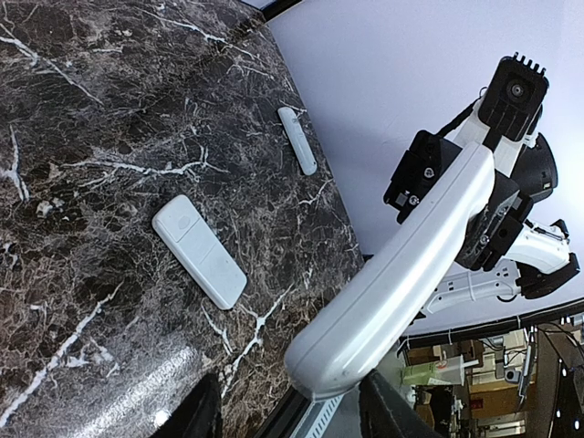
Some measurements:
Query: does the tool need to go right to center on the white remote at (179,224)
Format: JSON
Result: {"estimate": false}
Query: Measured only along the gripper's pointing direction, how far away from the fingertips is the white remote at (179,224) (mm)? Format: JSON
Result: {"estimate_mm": 221}
